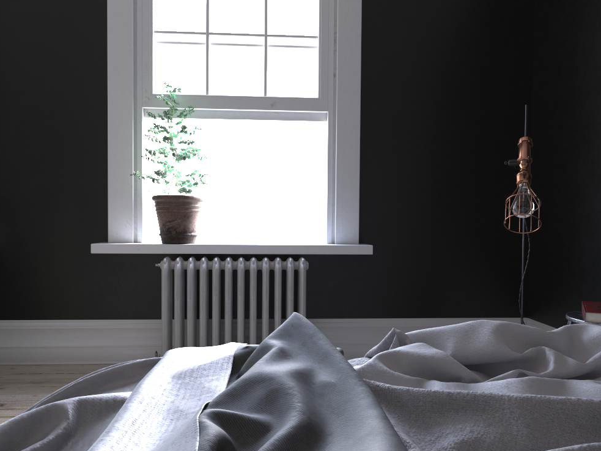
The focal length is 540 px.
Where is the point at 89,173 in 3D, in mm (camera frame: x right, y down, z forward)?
(-1574, -387, 4051)

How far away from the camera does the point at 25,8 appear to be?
401 cm

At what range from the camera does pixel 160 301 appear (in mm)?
4099

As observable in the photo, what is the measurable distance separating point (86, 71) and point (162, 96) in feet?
2.22

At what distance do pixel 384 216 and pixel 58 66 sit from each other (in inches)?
106

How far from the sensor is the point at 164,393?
120 centimetres

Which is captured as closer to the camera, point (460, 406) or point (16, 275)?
point (460, 406)

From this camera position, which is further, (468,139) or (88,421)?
(468,139)

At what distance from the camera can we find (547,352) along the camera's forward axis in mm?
1344

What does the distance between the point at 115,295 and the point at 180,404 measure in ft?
10.3

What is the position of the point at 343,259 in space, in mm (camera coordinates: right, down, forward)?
(337, 266, 4201)

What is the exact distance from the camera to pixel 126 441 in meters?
0.94

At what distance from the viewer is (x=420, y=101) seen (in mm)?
4234

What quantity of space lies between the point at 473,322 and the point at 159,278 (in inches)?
119

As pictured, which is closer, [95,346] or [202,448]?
[202,448]

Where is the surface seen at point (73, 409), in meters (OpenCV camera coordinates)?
(-0.47, 0.38, 1.11)

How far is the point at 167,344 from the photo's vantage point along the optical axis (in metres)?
3.74

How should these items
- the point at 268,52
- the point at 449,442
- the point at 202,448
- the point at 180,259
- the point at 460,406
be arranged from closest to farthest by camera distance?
the point at 202,448 < the point at 449,442 < the point at 460,406 < the point at 180,259 < the point at 268,52

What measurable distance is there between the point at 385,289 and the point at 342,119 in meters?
1.34

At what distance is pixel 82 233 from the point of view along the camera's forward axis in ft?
13.3

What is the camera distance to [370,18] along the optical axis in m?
4.20

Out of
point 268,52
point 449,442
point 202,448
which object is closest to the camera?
point 202,448

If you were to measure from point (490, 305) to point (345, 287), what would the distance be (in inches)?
45.9
